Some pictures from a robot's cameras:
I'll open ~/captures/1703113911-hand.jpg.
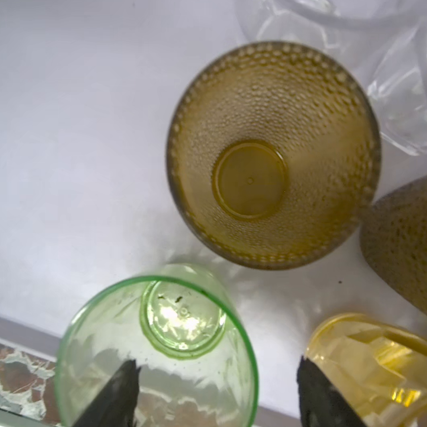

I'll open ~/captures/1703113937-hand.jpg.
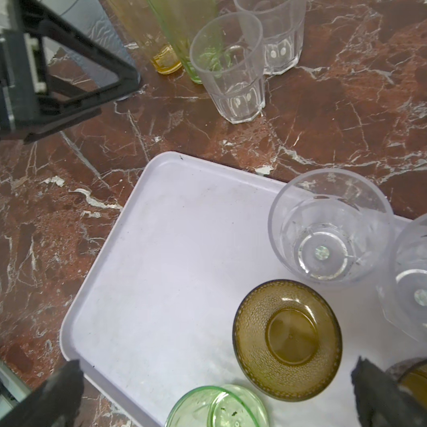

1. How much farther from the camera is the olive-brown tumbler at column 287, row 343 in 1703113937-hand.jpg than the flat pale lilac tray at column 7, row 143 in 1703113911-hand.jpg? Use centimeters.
7.9 cm
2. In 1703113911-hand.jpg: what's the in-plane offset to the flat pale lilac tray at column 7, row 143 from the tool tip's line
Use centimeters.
left: 13.2 cm, then up: 5.0 cm
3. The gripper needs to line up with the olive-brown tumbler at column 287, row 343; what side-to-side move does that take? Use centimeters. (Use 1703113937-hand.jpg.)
right: 7.1 cm
